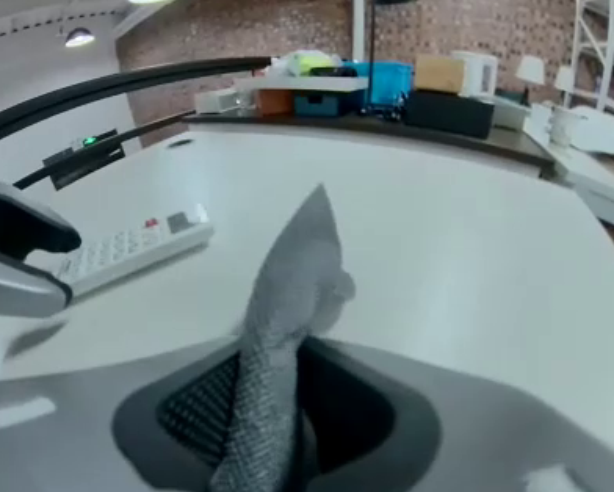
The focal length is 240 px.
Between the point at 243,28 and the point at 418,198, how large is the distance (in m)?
3.48

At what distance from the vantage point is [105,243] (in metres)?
0.15

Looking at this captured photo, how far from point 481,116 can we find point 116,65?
659.6 centimetres

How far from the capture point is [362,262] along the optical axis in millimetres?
162

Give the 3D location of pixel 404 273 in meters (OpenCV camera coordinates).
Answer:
(0.065, 0.019, 0.153)

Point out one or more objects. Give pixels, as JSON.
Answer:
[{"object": "cloth", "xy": [276, 369]}]

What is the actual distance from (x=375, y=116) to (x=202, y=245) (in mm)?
575

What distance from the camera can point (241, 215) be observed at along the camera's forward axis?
208 millimetres

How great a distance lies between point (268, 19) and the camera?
2.04 m

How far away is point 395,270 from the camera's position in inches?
6.13

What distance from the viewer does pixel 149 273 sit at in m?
0.15

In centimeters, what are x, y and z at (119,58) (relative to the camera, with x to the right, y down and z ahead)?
(-413.0, -415.9, 330.4)

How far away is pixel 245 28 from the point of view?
220.6cm

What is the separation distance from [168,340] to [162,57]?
5.05m

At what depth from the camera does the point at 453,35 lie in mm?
1491

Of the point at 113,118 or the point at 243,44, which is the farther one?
the point at 113,118

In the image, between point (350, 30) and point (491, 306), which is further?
point (350, 30)
